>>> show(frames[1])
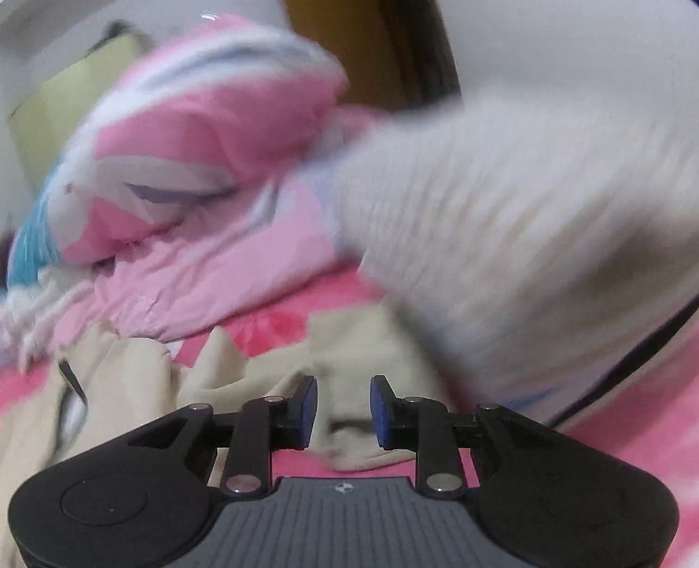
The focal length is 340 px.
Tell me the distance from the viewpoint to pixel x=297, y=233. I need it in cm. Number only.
46.0
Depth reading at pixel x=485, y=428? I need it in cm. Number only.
7.6
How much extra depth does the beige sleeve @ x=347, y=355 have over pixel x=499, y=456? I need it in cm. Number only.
17.9
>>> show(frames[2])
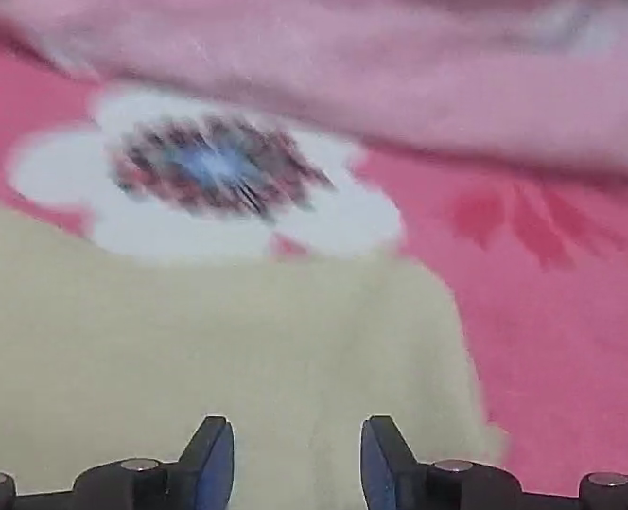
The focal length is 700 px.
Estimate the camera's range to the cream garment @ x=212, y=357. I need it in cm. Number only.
21.6
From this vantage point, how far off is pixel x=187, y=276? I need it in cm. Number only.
24.6
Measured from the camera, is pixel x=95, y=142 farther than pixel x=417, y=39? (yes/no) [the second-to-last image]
No.
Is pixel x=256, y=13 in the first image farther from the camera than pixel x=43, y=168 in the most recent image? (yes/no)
Yes.
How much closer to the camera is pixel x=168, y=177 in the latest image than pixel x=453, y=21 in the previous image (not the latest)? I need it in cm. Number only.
86.4
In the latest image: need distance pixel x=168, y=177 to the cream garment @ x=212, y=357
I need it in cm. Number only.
22.7
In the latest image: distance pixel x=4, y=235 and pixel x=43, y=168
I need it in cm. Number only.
17.9
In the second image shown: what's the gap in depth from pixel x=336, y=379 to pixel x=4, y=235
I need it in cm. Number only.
3.3
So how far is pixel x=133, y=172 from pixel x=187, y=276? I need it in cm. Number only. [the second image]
19.6
